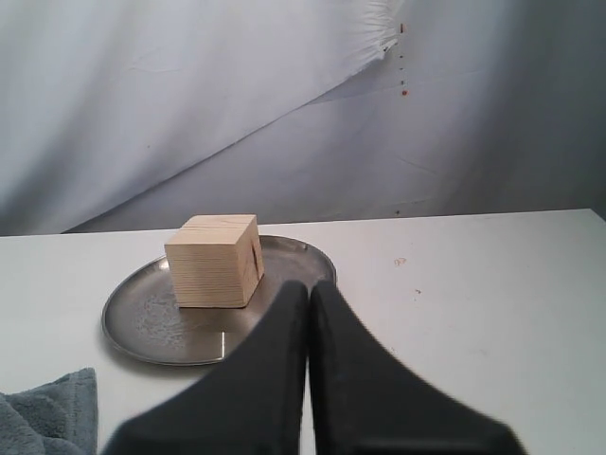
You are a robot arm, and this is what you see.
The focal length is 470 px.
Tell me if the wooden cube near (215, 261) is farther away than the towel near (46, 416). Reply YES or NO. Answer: YES.
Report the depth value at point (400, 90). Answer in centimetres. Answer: 85.4 cm.
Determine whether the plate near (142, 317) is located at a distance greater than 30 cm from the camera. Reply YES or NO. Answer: YES.
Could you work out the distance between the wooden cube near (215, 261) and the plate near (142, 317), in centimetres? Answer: 10.6 cm.
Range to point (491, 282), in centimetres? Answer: 51.5 cm.
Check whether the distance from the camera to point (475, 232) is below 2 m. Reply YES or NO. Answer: YES.
